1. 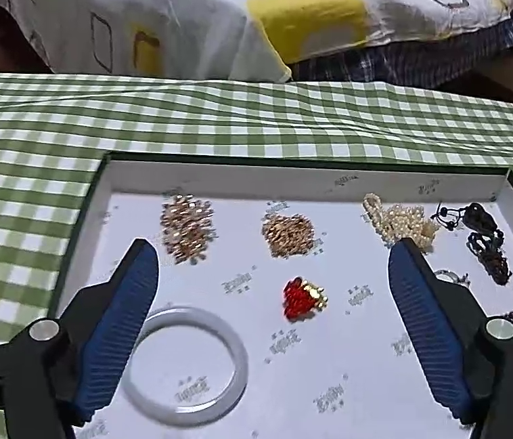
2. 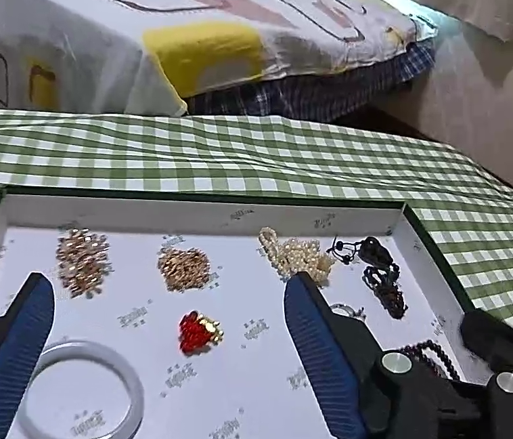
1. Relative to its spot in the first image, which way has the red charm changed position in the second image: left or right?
Left
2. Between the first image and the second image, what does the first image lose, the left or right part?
Right
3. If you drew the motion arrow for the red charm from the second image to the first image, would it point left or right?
Right
